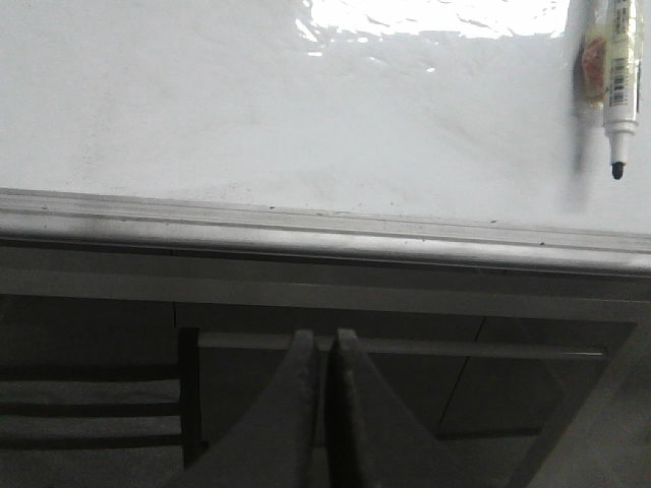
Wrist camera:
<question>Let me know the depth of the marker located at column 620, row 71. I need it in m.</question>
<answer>0.229 metres</answer>
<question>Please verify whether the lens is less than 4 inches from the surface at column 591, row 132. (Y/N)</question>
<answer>N</answer>
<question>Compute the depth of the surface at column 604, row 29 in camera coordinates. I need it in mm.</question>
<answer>239 millimetres</answer>
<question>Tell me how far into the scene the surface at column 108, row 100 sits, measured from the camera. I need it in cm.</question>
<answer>21.3 centimetres</answer>
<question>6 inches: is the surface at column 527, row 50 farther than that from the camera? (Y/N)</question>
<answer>Y</answer>
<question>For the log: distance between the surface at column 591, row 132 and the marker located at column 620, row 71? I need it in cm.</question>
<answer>3.0 centimetres</answer>
